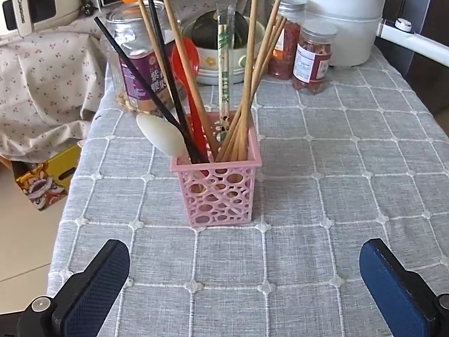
- more remote of the wooden chopstick at pixel (208, 130) and the white spoon at pixel (166, 138): the wooden chopstick
- viewer distance to the black chopstick at pixel (196, 153): 0.28 metres
- distance from camera to the pink holed basket at pixel (216, 192): 0.27 metres
- length estimate for the white spoon at pixel (166, 138): 0.06 metres
